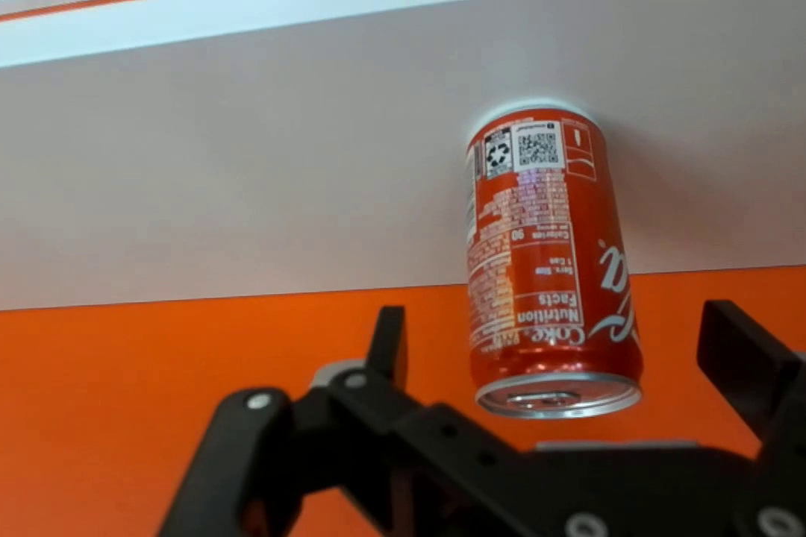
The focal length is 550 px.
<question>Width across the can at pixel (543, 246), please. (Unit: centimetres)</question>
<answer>5.6 cm</answer>
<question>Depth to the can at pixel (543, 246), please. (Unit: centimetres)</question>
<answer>18.3 cm</answer>
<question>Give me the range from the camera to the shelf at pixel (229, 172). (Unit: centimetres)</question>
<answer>25.7 cm</answer>
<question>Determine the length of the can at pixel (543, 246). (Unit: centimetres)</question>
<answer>11.6 cm</answer>
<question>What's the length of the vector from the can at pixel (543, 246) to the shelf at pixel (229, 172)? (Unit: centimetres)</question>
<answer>15.8 cm</answer>
